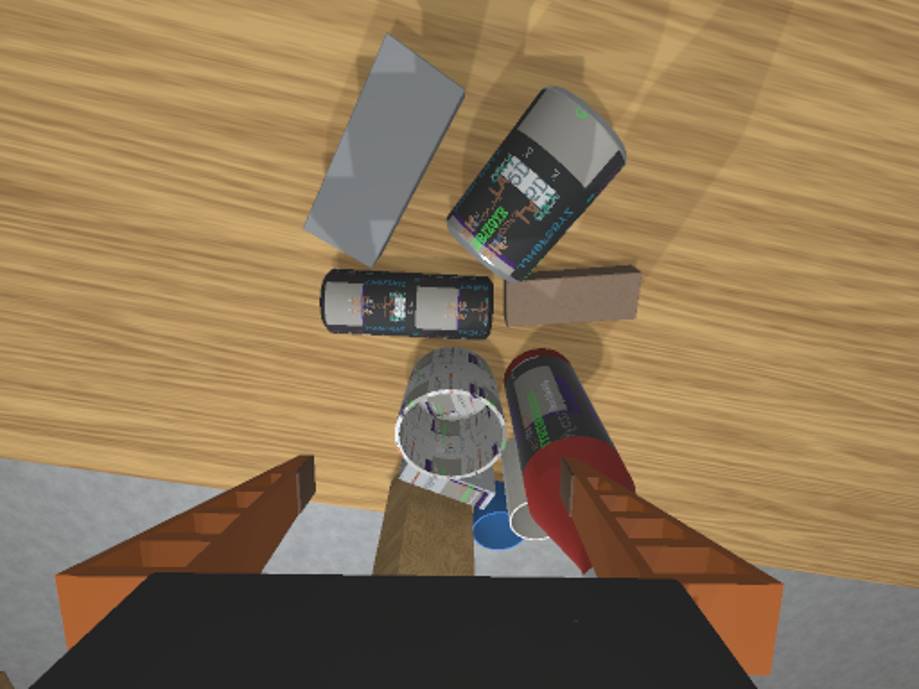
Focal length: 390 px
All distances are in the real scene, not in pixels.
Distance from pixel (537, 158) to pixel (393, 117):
9.5 cm
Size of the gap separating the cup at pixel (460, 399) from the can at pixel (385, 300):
2.2 cm
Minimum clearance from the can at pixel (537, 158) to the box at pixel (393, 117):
2.9 cm
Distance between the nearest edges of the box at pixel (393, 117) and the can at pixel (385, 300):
0.8 cm
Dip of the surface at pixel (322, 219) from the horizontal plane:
0 deg
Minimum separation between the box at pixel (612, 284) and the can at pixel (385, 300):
1.1 cm
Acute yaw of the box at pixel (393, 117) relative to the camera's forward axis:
32 deg
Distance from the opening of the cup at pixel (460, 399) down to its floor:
7.4 cm
